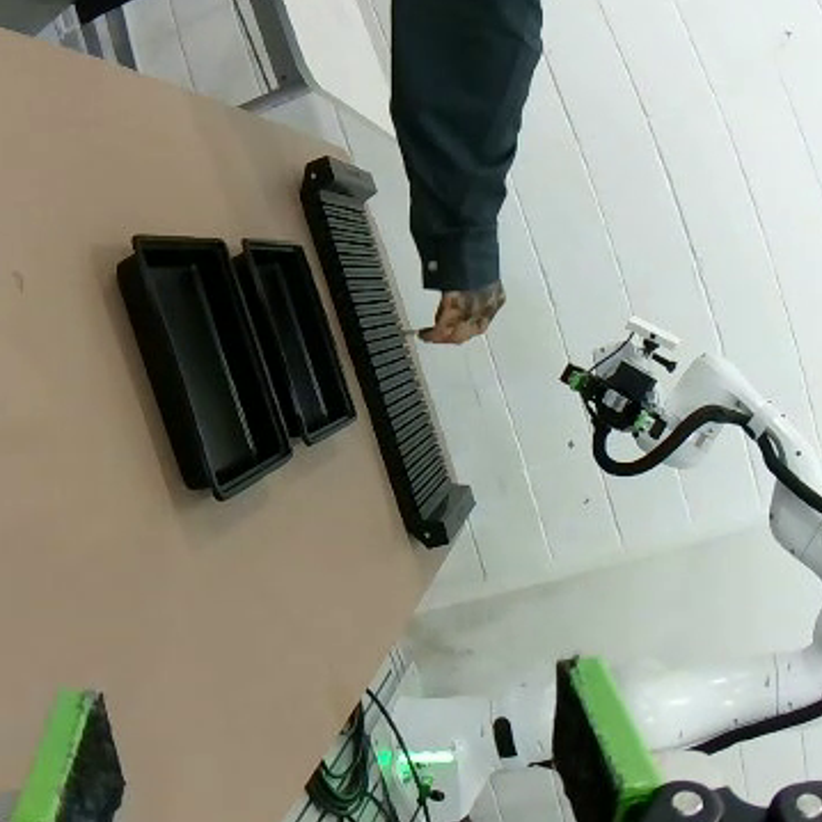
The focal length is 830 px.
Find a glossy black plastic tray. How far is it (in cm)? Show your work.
Pixel: (214, 328)
Endpoints: (164, 238), (244, 489)
Size in the image = sqrt((244 - 164)**2 + (489 - 238)**2) = 263 px
True size ~ 18.9 cm
Depth = focal length * true size / size in the image = 830 * 18.9 / 263 = 59.6 cm
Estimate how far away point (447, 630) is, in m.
2.249
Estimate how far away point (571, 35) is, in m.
1.947
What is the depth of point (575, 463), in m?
2.097
